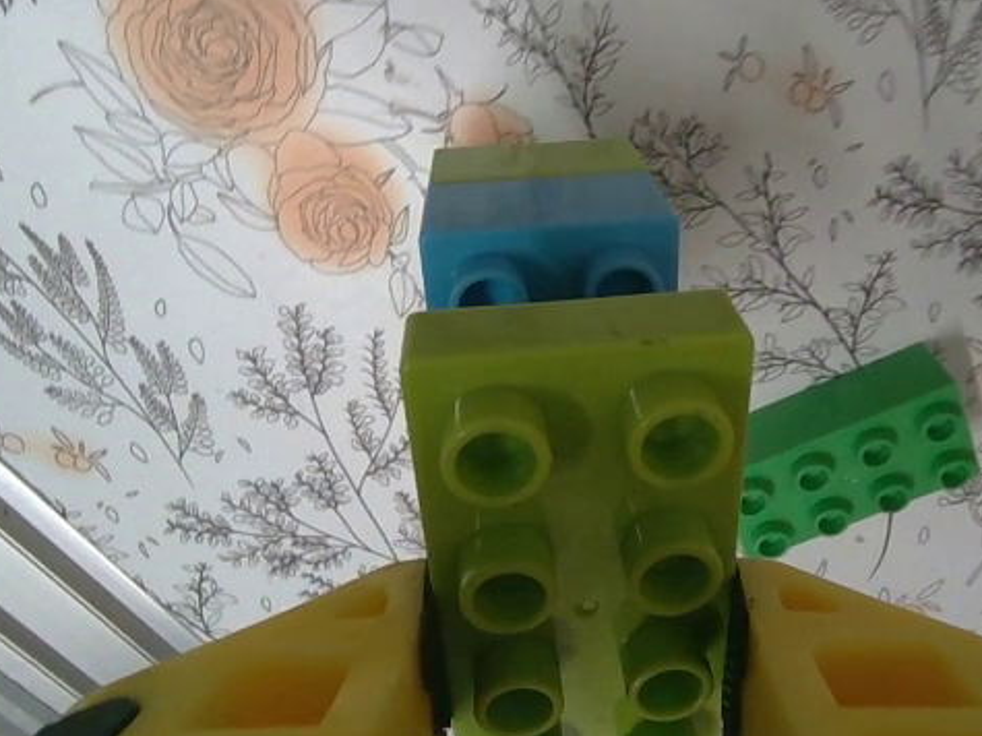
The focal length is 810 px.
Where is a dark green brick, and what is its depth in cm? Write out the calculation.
Location: (861, 449)
Endpoints: (821, 385), (871, 516)
Apparent size = √((871 - 821)² + (516 - 385)²) = 140 px
Actual size ≈ 3.6 cm
Depth = focal length · actual size / apparent size = 810 · 3.6 / 140 = 20.8 cm
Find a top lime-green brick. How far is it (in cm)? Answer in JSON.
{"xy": [577, 484], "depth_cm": 7.5}
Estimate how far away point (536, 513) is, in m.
0.076
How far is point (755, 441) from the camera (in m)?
0.204
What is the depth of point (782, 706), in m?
0.062
